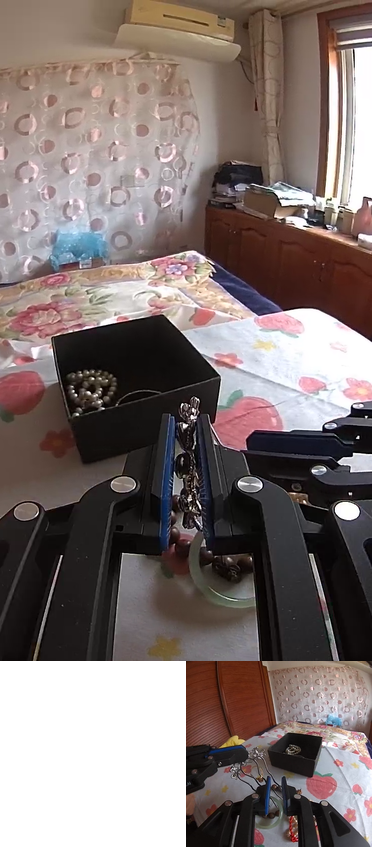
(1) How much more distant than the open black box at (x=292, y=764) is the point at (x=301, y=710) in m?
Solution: 1.662 m
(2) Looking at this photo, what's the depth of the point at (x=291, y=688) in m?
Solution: 1.653 m
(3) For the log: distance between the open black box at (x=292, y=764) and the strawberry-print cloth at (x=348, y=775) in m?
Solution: 0.166 m
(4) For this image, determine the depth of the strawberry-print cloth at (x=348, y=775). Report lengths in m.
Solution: 0.183 m
